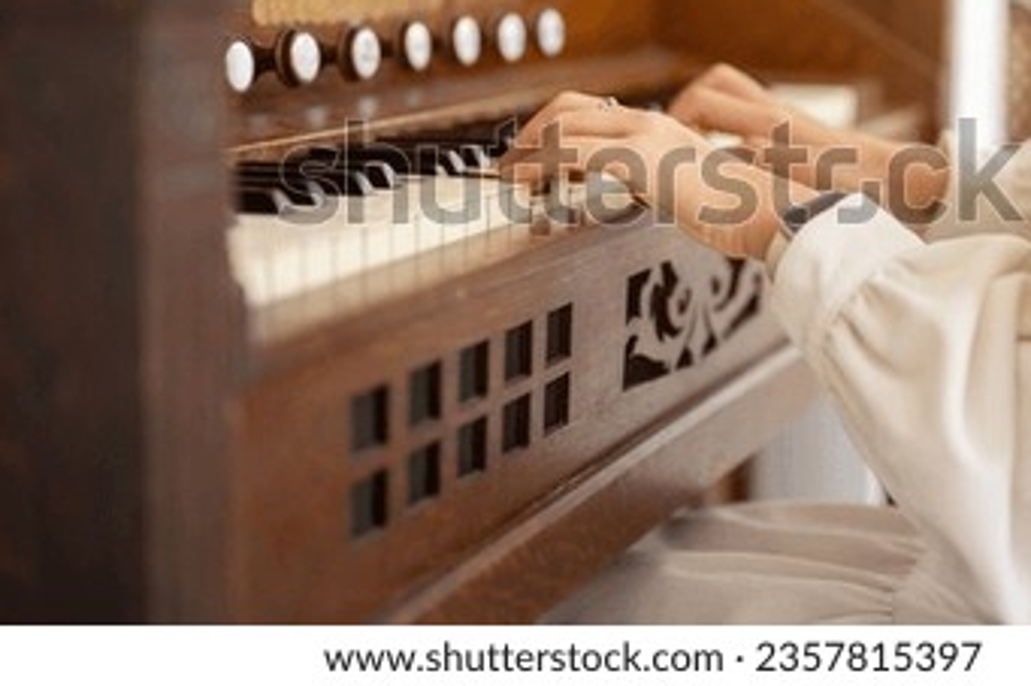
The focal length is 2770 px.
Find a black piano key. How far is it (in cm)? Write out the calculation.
Location: (285, 185)
Endpoints: (237, 176), (325, 197)
Apparent span = sqrt((325 - 237)**2 + (197 - 176)**2) = 90 px
Actual span ~ 6.9 cm
Depth = focal length * actual span / apparent span = 2770 * 6.9 / 90 = 212.4 cm
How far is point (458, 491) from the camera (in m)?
2.094
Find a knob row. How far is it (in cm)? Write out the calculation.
Location: (379, 49)
Endpoints: (225, 64), (566, 31)
Apparent span = sqrt((566 - 225)**2 + (64 - 31)**2) = 343 px
Actual span ~ 33.0 cm
Depth = focal length * actual span / apparent span = 2770 * 33.0 / 343 = 266.5 cm
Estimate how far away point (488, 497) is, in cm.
214.7
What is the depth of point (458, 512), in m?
2.097
